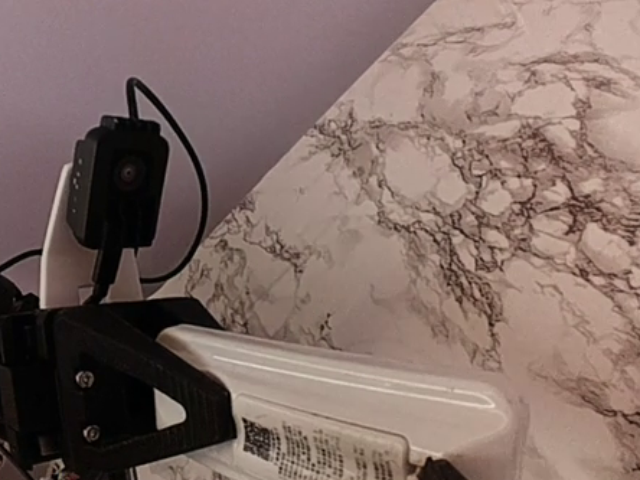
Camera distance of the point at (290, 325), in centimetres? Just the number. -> 38.6
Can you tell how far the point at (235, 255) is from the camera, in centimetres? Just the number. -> 50.3
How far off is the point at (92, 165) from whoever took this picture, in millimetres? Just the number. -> 177
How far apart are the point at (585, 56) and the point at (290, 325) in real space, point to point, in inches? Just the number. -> 12.7
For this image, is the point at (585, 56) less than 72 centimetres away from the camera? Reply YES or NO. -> YES.
